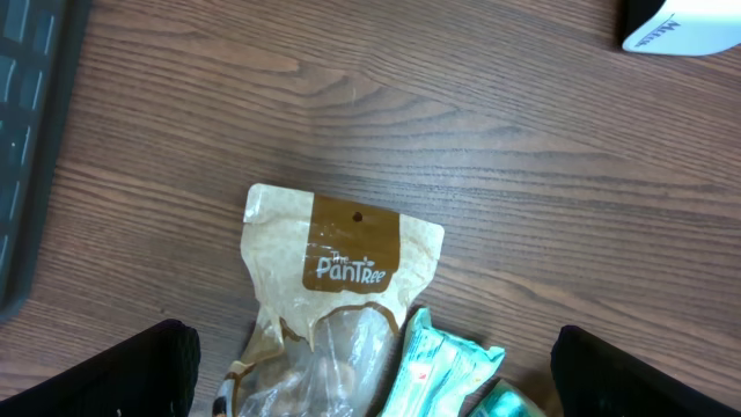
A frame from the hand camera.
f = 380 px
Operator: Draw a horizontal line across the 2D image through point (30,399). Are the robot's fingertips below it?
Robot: no
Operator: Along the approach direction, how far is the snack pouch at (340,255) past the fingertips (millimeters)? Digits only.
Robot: 142
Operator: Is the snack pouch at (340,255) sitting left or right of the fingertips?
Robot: left
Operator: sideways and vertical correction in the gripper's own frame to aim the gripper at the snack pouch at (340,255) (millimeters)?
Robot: 20 to the left, then 66 down
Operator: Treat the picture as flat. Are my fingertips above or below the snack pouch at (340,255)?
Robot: below
